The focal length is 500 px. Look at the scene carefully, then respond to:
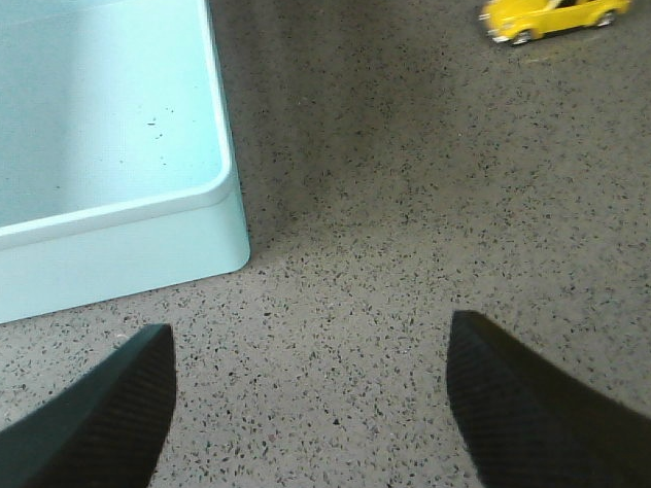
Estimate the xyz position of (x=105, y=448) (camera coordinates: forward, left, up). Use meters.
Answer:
(0.080, 0.034, -0.031)

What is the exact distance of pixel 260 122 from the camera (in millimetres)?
381

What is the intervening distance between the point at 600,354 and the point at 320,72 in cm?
27.9

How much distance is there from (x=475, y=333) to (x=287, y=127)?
0.300 m

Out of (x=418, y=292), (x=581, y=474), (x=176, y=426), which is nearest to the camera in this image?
(x=581, y=474)

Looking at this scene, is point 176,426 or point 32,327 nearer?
point 176,426

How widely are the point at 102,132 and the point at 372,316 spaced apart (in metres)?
0.249

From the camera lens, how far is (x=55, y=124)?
15.37 inches

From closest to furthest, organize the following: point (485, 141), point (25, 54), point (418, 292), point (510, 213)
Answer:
point (418, 292) → point (510, 213) → point (485, 141) → point (25, 54)

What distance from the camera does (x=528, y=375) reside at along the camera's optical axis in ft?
0.281

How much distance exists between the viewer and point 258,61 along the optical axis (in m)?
0.413

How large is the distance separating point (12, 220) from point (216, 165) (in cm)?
14.4

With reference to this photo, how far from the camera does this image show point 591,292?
30.1 centimetres

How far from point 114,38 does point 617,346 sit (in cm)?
44.2

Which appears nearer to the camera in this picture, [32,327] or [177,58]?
[32,327]

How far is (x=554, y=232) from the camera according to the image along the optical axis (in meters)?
0.321

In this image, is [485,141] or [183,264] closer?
[183,264]

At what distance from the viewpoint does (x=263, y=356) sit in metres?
0.295

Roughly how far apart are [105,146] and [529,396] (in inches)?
14.49

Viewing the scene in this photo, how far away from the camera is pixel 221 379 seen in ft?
0.953

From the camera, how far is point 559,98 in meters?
0.374

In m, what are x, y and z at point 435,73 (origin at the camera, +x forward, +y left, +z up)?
(0.393, -0.086, 0.134)

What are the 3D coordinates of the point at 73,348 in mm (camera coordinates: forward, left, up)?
(304, 149, -62)
